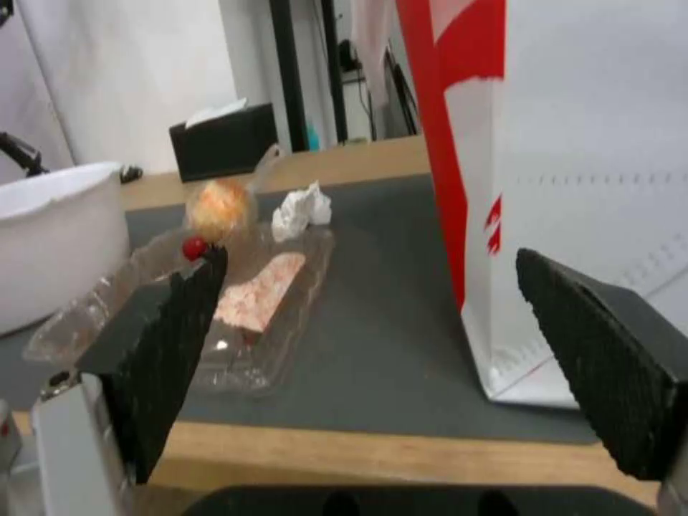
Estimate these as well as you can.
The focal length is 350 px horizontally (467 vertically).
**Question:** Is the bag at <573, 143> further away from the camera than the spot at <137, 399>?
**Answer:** Yes

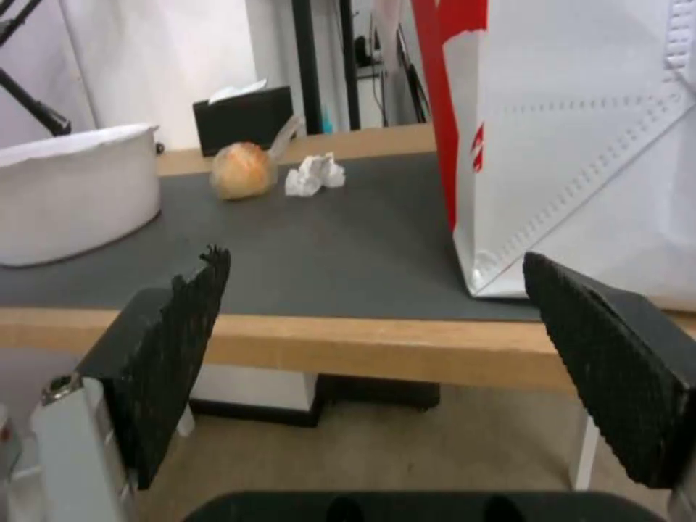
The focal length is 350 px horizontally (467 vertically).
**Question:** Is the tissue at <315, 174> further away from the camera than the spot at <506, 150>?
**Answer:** Yes

